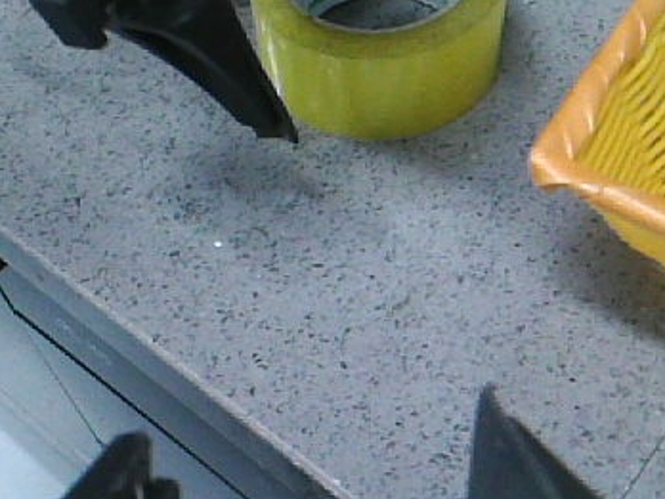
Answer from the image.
distance from camera to point (222, 383) ... 13.6 inches
point (155, 88) → point (121, 345) length ... 5.0 inches
point (272, 203) observed depth ... 15.4 inches
greater camera distance (point (155, 88), point (33, 438)) ... point (33, 438)
